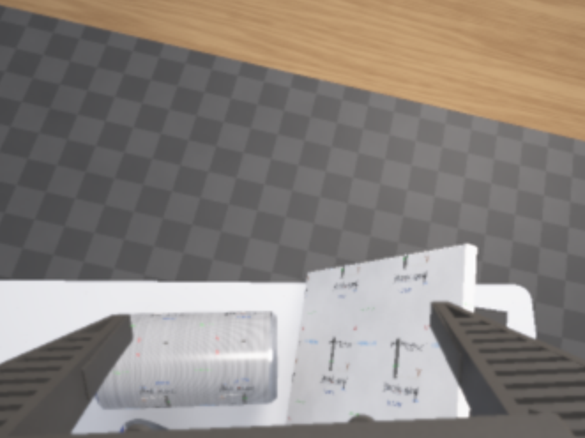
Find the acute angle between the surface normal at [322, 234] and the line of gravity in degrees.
approx. 0°

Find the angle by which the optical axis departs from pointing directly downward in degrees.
approx. 18°

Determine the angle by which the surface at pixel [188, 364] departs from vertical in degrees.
approx. 81°

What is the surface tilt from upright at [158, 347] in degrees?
approx. 78°

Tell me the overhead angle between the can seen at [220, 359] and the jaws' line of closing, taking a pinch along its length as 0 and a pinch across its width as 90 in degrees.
approx. 1°

